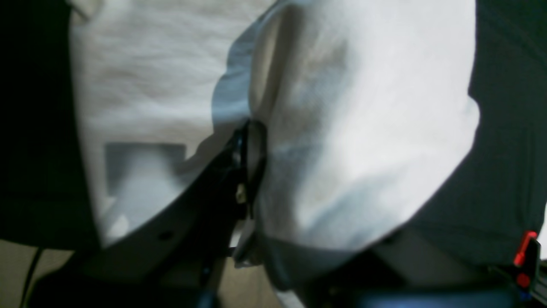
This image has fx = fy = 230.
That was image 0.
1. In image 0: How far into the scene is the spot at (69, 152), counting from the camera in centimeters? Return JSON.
{"estimate_cm": 15.0}
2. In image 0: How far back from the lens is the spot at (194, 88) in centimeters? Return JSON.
{"estimate_cm": 16.0}
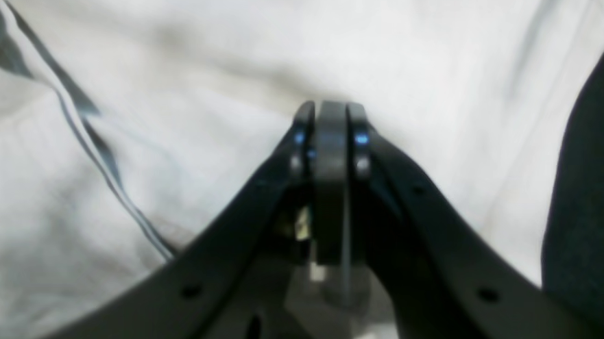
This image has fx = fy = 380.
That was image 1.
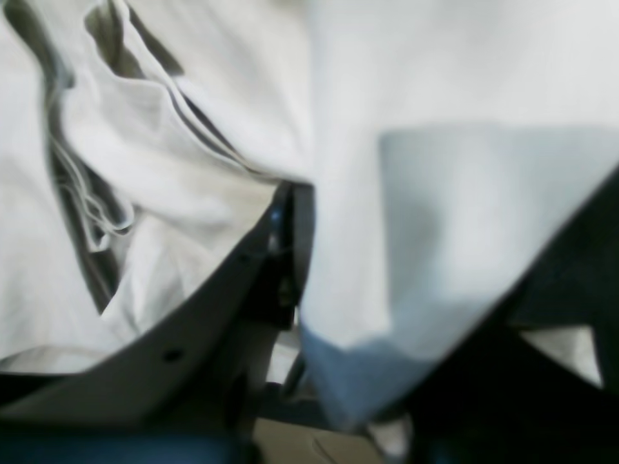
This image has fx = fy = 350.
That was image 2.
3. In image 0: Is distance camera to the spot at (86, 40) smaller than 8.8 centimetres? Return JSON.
{"estimate": false}
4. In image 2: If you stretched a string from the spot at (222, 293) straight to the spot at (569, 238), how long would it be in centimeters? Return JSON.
{"estimate_cm": 12.1}
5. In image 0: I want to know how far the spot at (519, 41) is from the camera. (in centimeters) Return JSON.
{"estimate_cm": 24.6}
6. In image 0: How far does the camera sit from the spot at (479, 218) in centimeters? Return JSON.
{"estimate_cm": 29.8}
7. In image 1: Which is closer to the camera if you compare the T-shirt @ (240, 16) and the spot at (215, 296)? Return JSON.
{"estimate": "spot at (215, 296)"}
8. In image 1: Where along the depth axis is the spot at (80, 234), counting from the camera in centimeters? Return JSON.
{"estimate_cm": 11.6}
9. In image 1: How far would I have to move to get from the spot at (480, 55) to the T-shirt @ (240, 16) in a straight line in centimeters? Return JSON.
{"estimate_cm": 7.9}
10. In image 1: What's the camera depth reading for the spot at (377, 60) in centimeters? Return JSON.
{"estimate_cm": 12.0}
